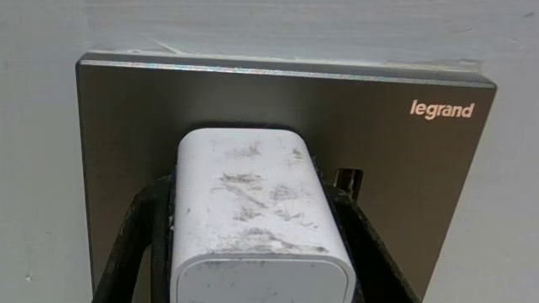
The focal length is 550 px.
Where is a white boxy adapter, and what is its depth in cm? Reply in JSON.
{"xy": [258, 266], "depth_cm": 8.7}
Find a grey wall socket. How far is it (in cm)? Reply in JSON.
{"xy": [414, 155], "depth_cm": 12.0}
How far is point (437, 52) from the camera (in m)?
0.116
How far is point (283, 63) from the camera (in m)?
0.117
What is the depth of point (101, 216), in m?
0.133
